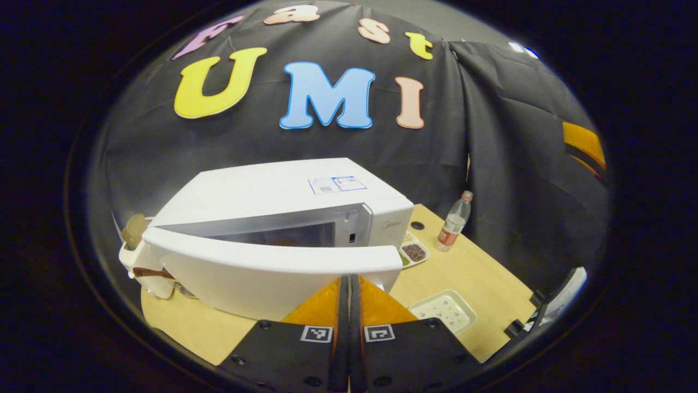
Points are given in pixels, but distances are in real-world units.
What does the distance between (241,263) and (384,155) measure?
718 millimetres

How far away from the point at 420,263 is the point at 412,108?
723mm

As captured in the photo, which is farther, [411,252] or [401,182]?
[401,182]

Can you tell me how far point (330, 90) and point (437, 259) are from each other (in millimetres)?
743

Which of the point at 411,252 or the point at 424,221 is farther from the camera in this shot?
the point at 424,221

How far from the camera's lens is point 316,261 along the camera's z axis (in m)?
0.134

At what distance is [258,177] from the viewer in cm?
31.2

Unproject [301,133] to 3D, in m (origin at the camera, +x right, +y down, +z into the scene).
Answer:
(-0.166, -0.272, 0.564)

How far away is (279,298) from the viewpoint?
0.467 ft

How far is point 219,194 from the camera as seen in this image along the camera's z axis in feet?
0.763

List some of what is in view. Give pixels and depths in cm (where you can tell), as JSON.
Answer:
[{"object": "toaster", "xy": [136, 262]}, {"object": "wooden table", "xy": [469, 267], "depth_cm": 41.5}, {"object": "water bottle", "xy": [452, 228]}, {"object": "bread slice", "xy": [131, 232]}, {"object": "white microwave", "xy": [272, 191], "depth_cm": 25.7}, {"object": "pale square tray", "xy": [444, 311], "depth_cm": 29.3}]

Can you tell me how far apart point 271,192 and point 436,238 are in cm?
55.7

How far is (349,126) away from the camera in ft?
2.020

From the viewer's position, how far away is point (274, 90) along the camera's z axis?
0.441 m

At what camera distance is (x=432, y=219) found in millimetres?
664

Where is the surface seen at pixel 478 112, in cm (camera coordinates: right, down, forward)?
(68.1, -52.2, 60.3)

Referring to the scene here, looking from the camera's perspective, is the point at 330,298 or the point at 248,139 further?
the point at 248,139

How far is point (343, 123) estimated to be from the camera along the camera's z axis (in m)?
0.599
